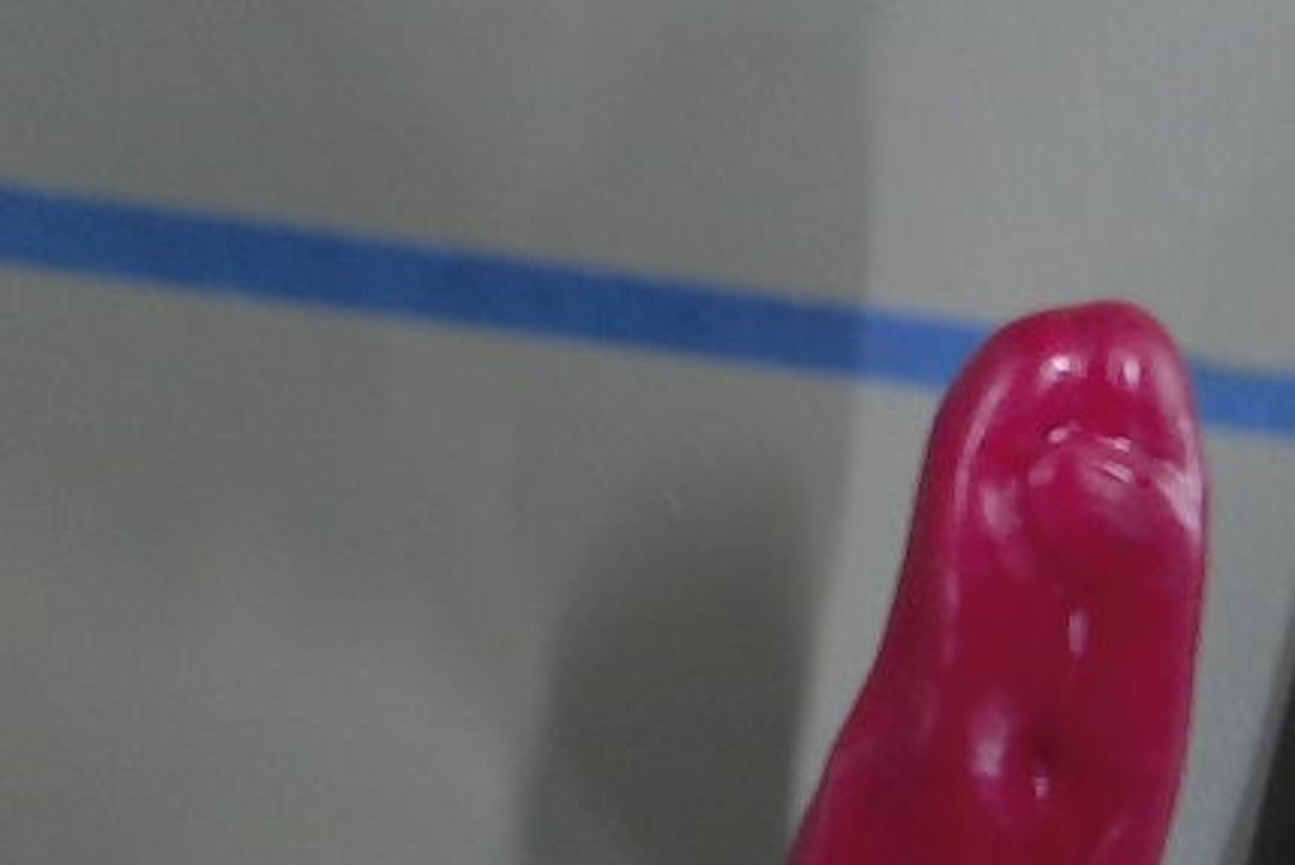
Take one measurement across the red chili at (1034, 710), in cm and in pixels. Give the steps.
Real size ≈ 3.0 cm
Edges: (878, 658), (1181, 760)
Size in pixels = sqrt((1181 - 878)^2 + (760 - 658)^2) = 320 px
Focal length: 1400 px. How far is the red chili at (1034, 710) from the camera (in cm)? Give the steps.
Depth = focal length * real size / size in pixels = 1400 * 3.0 / 320 = 13.1 cm
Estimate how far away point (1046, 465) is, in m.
0.13
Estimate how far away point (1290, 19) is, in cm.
18.6
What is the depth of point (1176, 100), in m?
0.18
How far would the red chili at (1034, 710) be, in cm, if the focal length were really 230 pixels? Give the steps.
Depth = focal length * real size / size in pixels = 230 * 3.0 / 320 = 2.2 cm
